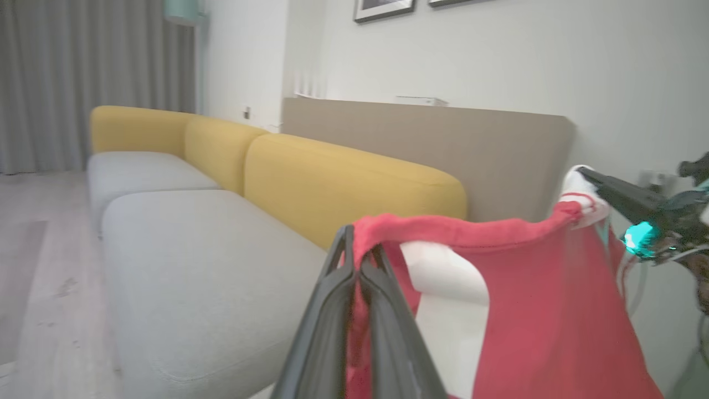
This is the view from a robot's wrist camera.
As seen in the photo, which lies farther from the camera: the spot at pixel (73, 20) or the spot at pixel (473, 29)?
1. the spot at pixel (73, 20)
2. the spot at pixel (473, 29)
1

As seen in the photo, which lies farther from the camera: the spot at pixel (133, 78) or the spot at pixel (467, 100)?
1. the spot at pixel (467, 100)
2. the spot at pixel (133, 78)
2

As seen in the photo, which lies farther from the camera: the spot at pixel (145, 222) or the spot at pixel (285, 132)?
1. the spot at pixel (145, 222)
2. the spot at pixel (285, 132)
2

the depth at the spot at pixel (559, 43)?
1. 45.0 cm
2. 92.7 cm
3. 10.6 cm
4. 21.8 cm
2

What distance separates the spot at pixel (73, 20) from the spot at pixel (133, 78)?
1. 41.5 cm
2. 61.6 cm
2

